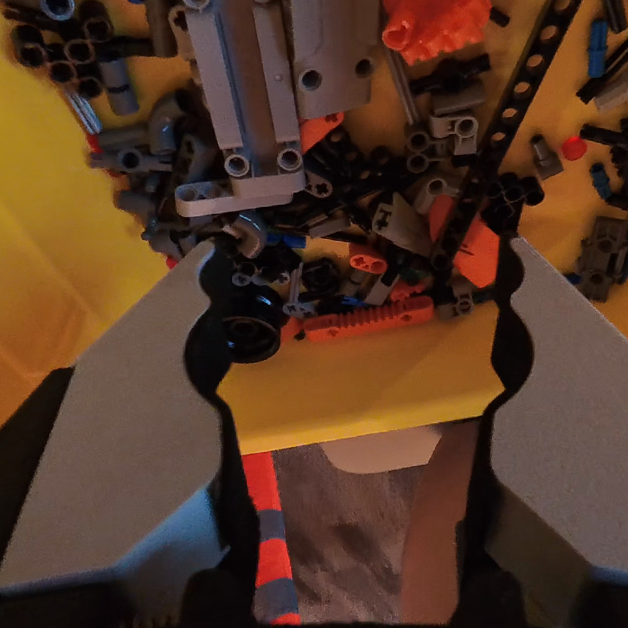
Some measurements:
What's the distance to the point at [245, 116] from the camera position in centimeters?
16.2 cm
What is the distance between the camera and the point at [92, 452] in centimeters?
8.0 cm
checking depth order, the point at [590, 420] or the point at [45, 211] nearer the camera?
The point at [590, 420]
